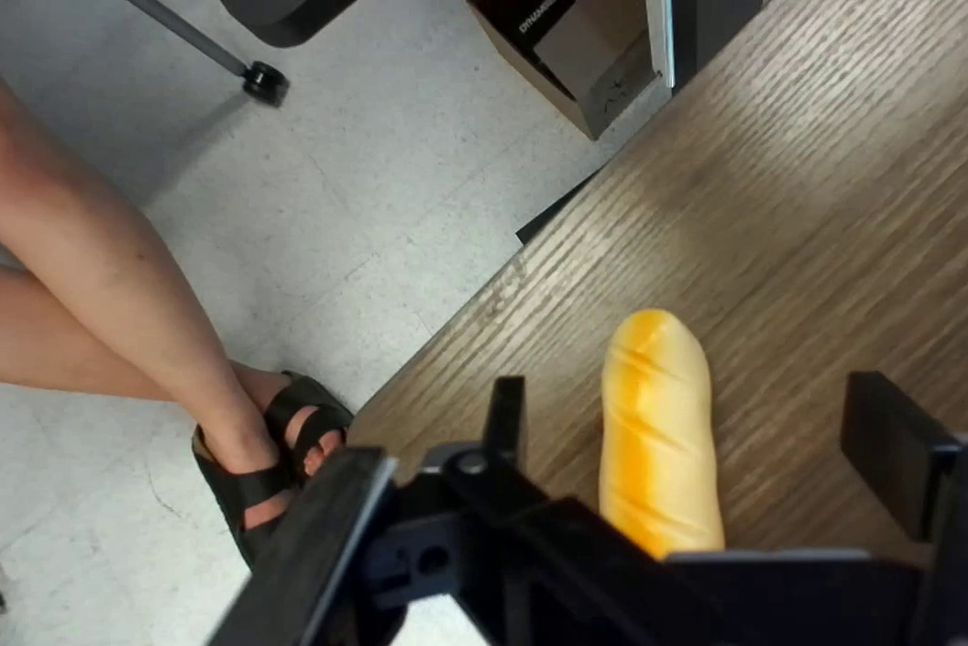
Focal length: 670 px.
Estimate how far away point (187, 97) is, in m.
0.998
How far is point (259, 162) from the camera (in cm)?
96.8
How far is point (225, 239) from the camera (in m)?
0.967
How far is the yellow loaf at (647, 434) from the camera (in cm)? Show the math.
Real span ~ 2.9 cm
Opposite edges: (603, 438), (710, 429)
Span in pixels = sqrt((710 - 603)**2 + (438 - 429)**2) = 107 px
Depth = focal length * real span / span in pixels = 670 * 2.9 / 107 = 18.2 cm
